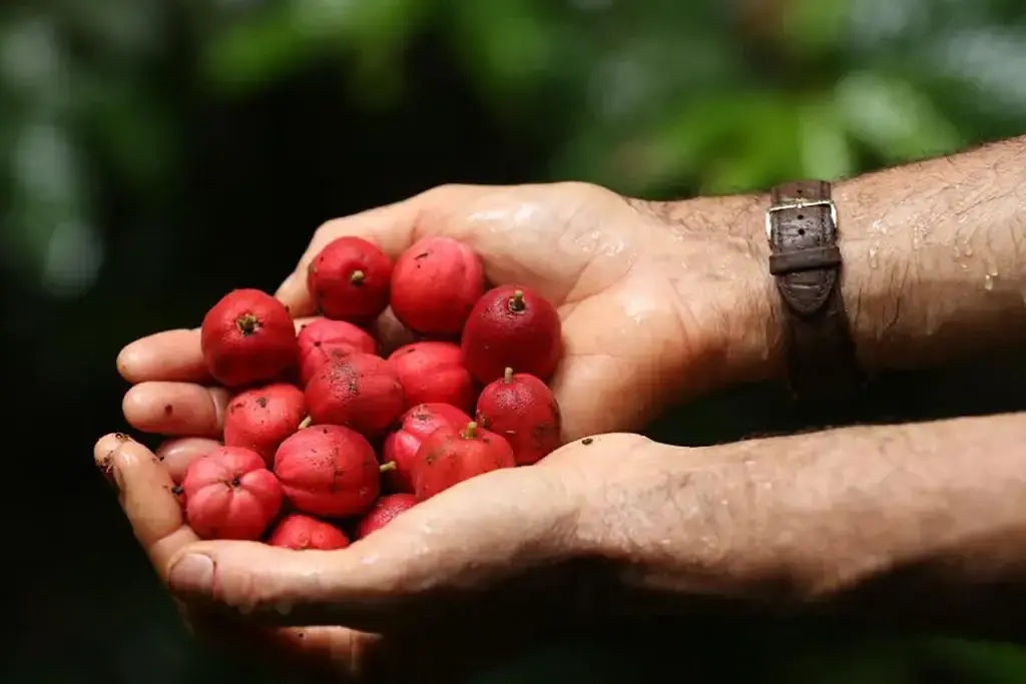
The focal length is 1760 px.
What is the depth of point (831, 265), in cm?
52.4
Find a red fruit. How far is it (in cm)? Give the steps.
Location: (329, 472)
Edges: (275, 455), (380, 488)
Size in pixels = √((380 − 275)² + (488 − 455)²) = 110 px
Actual size ≈ 2.9 cm
Distance = focal length × actual size ÷ size in pixels = 1760 × 2.9 ÷ 110 = 46.4 cm
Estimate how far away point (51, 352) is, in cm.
62.4
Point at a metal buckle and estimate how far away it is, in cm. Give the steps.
Location: (799, 206)
Edges: (766, 217), (837, 205)
Size in pixels = √((837 − 766)² + (217 − 205)²) = 72 px
Actual size ≈ 2.2 cm
Distance = focal length × actual size ÷ size in pixels = 1760 × 2.2 ÷ 72 = 53.8 cm
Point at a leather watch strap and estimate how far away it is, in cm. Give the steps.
Location: (812, 291)
Edges: (796, 182), (828, 402)
Size in pixels = √((828 − 796)² + (402 − 182)²) = 222 px
Actual size ≈ 6.6 cm
Distance = focal length × actual size ÷ size in pixels = 1760 × 6.6 ÷ 222 = 52.3 cm
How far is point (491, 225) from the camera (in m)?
0.538
